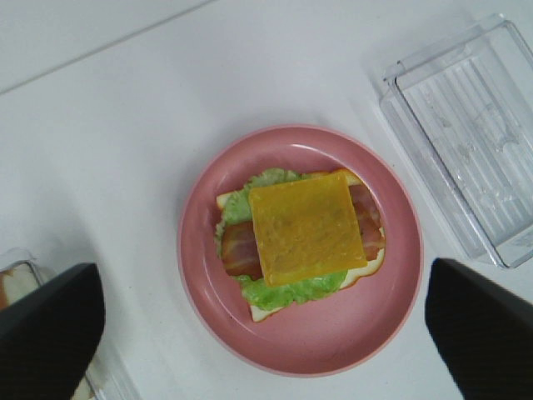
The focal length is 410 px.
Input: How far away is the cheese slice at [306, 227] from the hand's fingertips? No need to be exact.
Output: ~22 centimeters
